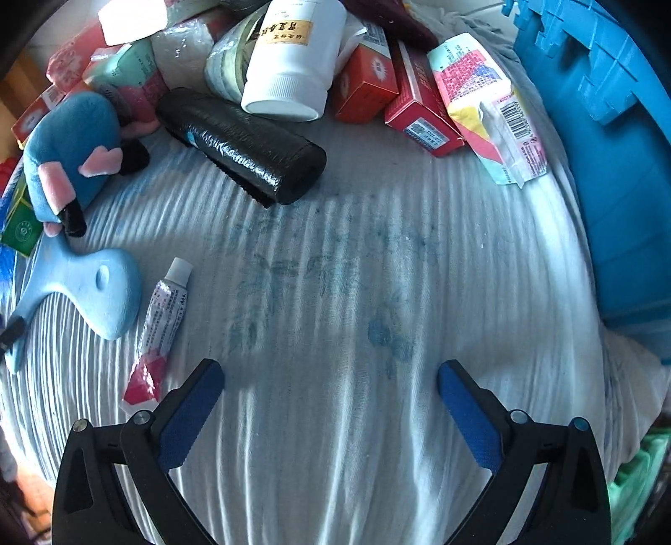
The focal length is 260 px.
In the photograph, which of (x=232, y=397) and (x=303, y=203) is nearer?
(x=232, y=397)

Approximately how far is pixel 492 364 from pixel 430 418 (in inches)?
1.85

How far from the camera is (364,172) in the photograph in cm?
15.1

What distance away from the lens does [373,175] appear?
0.495 feet

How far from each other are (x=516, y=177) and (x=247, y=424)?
223mm

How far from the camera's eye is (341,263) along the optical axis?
5.36 inches

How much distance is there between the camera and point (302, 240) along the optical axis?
0.140 meters

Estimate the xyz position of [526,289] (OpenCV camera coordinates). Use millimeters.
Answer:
(124, 2, 131)

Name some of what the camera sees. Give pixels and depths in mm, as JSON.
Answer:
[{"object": "black roll", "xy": [248, 147], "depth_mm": 115}, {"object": "small tube", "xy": [162, 323], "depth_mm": 116}]

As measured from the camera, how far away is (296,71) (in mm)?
101

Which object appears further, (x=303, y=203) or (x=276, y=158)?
(x=303, y=203)

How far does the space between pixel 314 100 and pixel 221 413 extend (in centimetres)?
17.2

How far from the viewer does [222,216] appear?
0.476ft

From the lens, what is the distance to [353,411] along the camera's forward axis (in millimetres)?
117

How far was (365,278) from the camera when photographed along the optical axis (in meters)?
0.134

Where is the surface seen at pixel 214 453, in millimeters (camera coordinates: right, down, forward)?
(-63, 91, 109)

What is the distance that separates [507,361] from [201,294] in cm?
18.0

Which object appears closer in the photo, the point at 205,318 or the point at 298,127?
the point at 205,318
